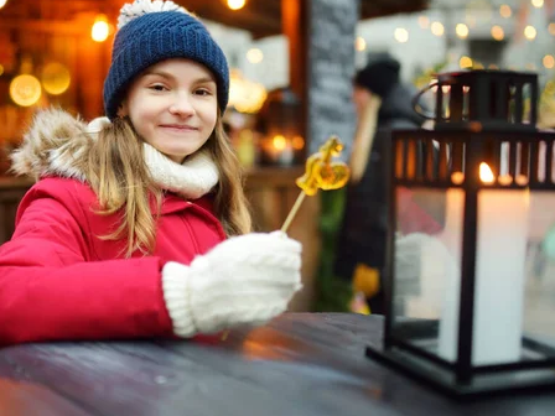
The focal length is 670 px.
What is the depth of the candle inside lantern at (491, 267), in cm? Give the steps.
Edge pixels: (488, 189), (478, 364)
Physical span ≈ 23.8 cm
Span in pixels = √((488 - 478)² + (364 - 189)²) = 175 px
Distance = focal length × physical span / span in pixels = 670 × 23.8 / 175 = 91.1 cm
